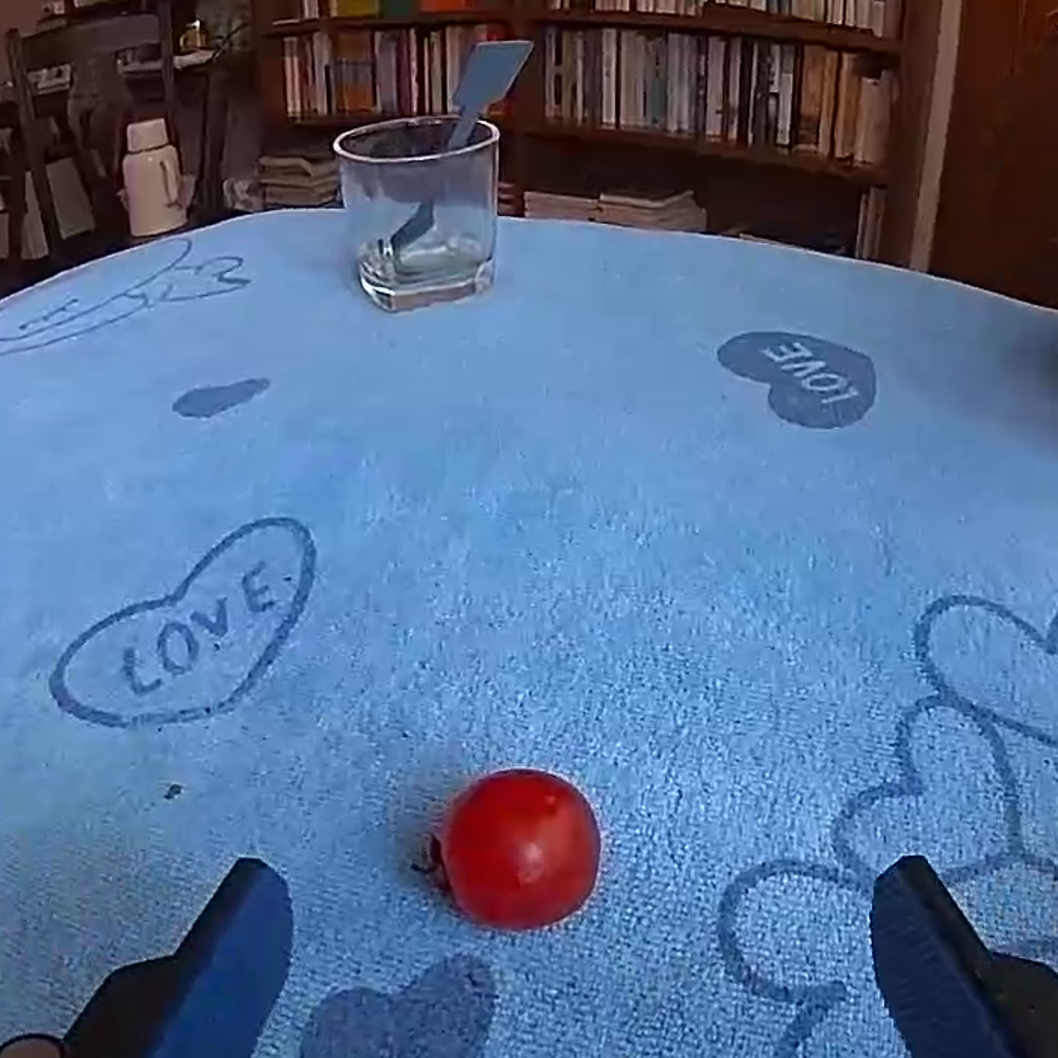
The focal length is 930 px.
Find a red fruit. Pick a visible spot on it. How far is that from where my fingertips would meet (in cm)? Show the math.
Where the fingertips would meet: at (580, 887), depth ≈ 12.9 cm
Red fruit: at (520, 847), depth ≈ 15.6 cm
Forward = object depth - fingertip depth = 15.6 - 12.9 = 2.7 cm
Right of the fingertips ≈ -1.0 cm
Down from the fingertips ≈ 0.0 cm
Distance = √(forward² + right² + down²) = √(2.7² + (-1.0)² + 0.0²) = 2.9 cm
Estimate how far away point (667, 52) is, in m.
1.611
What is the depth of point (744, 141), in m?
1.652
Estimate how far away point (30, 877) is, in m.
0.169
